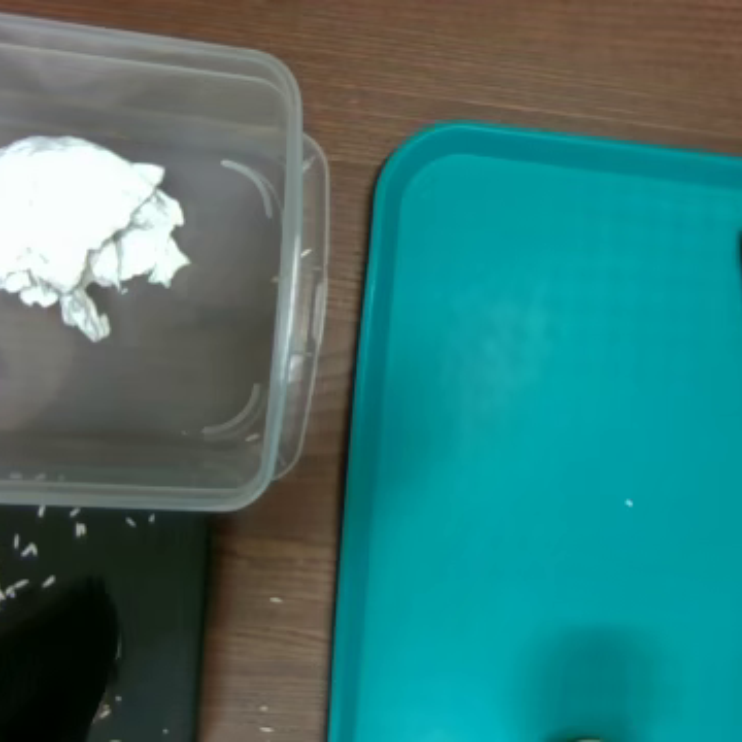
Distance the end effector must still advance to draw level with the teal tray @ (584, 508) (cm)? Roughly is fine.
About 24 cm.

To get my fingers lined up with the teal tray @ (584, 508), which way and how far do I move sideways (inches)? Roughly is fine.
That's 3 in to the right.

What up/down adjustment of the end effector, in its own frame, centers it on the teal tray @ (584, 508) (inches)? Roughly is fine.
Move 7 in down.

